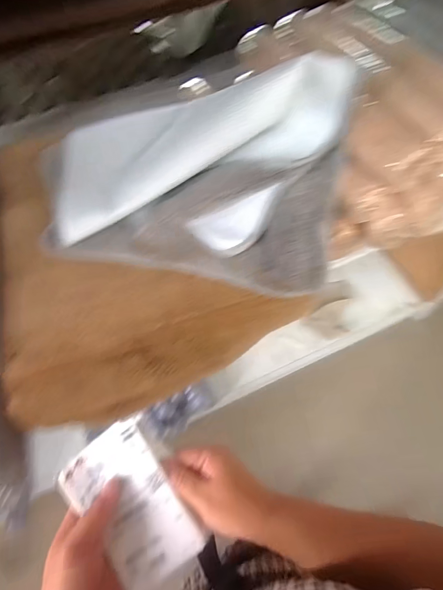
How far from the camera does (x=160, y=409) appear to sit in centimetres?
117.1

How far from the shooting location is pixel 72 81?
1.146 m

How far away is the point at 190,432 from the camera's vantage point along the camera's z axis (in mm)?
1219

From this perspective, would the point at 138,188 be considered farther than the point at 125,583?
Yes

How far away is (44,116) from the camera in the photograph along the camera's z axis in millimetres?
1063

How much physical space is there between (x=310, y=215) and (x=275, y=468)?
0.937m

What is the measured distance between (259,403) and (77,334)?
874mm

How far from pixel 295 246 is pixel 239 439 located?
0.897 metres

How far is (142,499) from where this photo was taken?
32.6 cm

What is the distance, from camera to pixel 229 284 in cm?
61.2

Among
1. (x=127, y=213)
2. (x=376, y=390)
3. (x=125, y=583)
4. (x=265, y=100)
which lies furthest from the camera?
(x=376, y=390)

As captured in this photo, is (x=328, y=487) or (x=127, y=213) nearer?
(x=127, y=213)

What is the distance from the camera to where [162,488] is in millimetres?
327

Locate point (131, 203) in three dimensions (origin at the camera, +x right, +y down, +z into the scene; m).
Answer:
(-0.175, -0.179, 0.660)

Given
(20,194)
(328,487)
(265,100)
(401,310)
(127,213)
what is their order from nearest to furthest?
(265,100), (127,213), (20,194), (328,487), (401,310)

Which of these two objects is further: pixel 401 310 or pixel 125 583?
pixel 401 310

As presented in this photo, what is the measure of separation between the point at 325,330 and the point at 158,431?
2.513 feet

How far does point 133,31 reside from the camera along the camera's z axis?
1158mm

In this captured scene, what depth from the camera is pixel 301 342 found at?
138.3cm

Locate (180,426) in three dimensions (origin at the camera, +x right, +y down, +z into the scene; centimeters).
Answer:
(-14.7, 47.2, 121.3)

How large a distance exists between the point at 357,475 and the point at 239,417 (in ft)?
1.394

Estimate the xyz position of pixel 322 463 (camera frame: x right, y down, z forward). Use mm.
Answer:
(331, 550, 1104)

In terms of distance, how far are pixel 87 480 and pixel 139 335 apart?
27.6 centimetres
